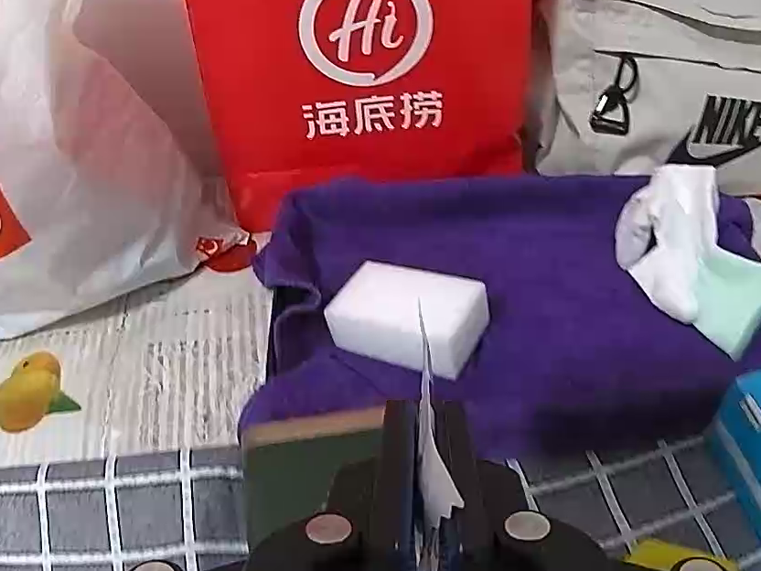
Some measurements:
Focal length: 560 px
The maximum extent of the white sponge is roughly 8.8 centimeters.
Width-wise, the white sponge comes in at 5.8 centimeters.
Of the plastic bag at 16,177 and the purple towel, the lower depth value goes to the plastic bag.
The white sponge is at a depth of 31.1 centimeters.
